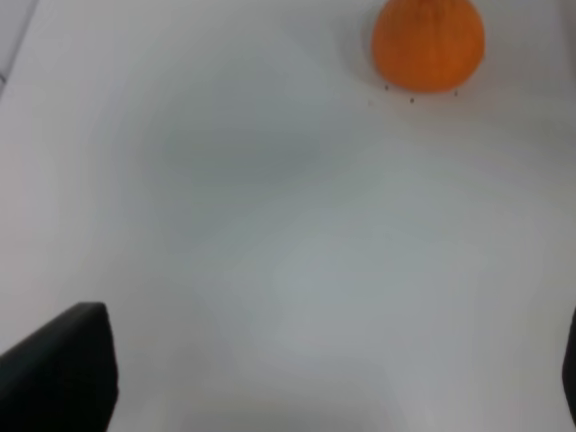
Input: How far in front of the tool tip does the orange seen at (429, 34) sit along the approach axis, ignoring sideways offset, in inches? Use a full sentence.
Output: The remaining forward travel before the fingers are even with the orange seen at (429, 34) is 12.6 in.
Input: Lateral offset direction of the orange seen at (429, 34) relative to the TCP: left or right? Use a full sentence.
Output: To reach the orange seen at (429, 34), the hand has to go right.
